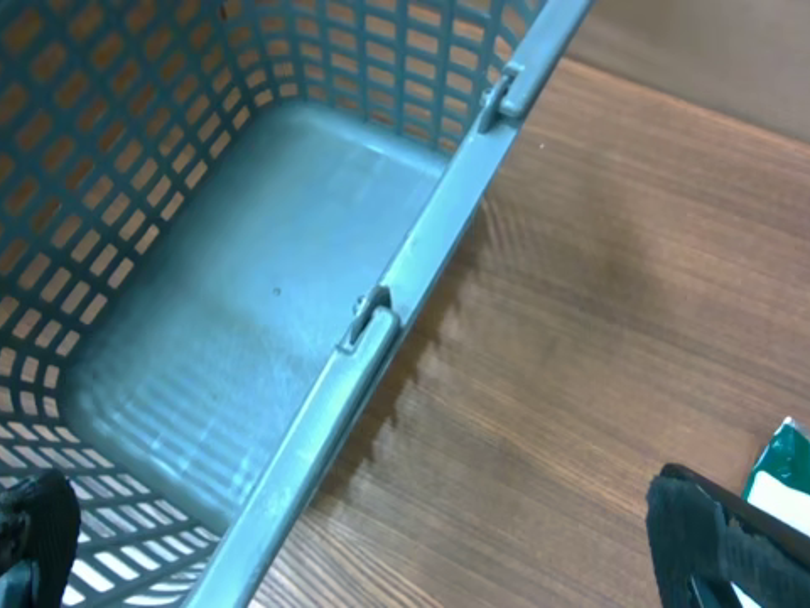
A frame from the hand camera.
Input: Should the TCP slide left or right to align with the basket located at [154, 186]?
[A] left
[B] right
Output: [A]
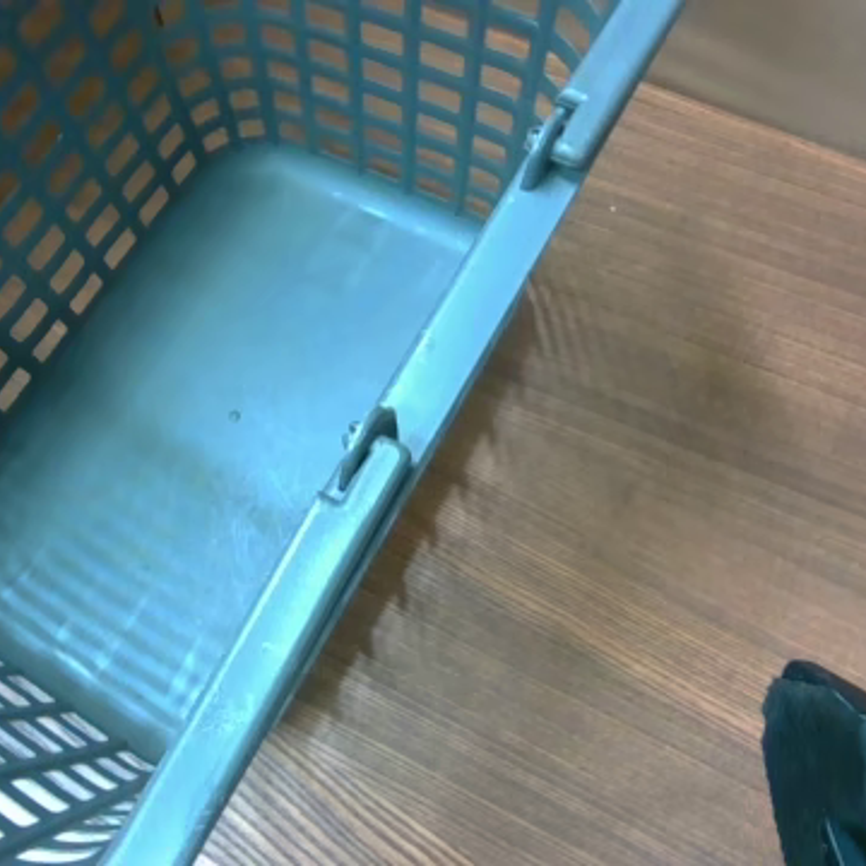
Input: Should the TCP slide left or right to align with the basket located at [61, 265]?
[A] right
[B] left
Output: [B]
